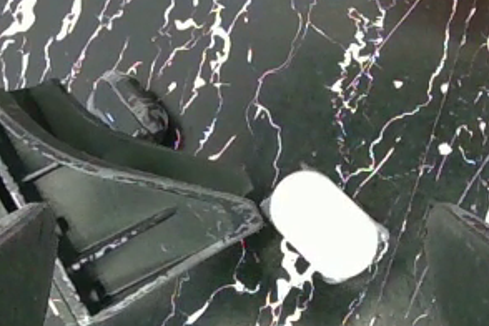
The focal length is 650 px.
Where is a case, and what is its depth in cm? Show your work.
Pixel: (325, 223)
Edge pixels: (277, 185), (368, 267)
Apparent span = √((368 − 277)² + (267 − 185)²) = 122 px
Actual span ≈ 6.8 cm
Distance from the camera = focal length × actual span ÷ apparent span = 650 × 6.8 ÷ 122 = 36.2 cm
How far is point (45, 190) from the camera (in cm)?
25.2
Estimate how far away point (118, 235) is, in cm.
25.9
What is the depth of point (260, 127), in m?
0.411
